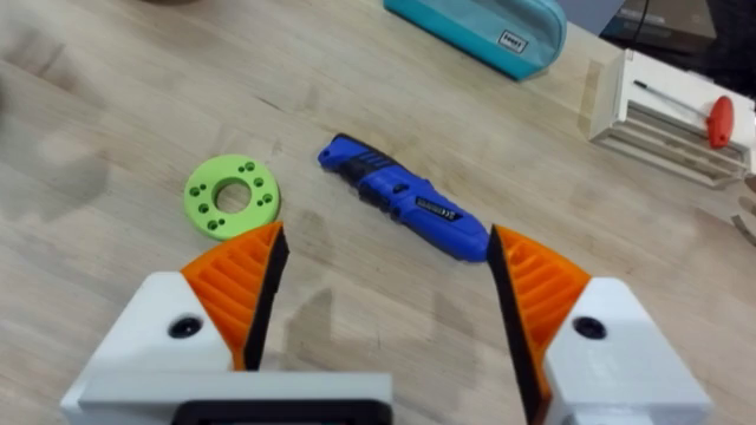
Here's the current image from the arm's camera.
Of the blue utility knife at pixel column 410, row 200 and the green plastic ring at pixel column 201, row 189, the blue utility knife is taller.
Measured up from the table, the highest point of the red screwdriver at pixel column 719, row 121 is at 3 inches.
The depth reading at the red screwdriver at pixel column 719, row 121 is 19 inches.
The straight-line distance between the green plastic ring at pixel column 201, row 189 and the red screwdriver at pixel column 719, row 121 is 22 inches.
